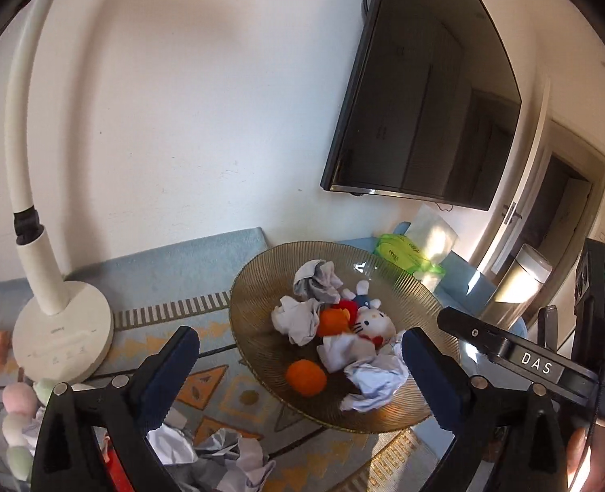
Question: Which is closer to where the photo was taken from, pixel (274,429) or pixel (220,312)?
Answer: pixel (274,429)

Question: How much is the distance from pixel (256,419) to pixel (274,429) (inches)?
Answer: 0.8 in

Question: nearer the camera? pixel (256,419) or pixel (241,439)
Answer: pixel (241,439)

Question: For pixel (440,66) and pixel (456,149), whose distance to the camera is larger?
Answer: pixel (456,149)

Question: Depth of pixel (314,204) from the viewer (inches)?
Answer: 17.6 in

Question: I need the actual distance from pixel (220,312) to pixel (440,66), not the on-screen one. (Unit: inches)
Answer: 19.9 in

